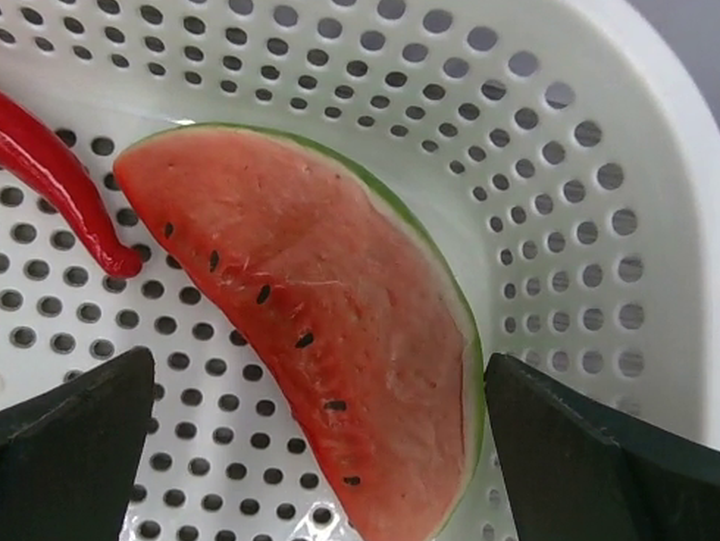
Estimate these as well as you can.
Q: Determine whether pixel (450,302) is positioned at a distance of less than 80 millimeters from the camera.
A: no
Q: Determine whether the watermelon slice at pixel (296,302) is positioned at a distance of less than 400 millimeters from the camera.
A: yes
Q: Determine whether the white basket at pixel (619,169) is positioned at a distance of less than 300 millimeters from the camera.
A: yes
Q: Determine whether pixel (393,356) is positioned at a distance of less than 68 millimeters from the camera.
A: no
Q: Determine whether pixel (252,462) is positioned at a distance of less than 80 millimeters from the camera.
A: no
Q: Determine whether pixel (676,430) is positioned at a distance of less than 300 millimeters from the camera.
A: yes
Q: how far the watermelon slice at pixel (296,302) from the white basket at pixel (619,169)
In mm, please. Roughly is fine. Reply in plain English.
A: The straight-line distance between the watermelon slice at pixel (296,302) and the white basket at pixel (619,169) is 90 millimeters.
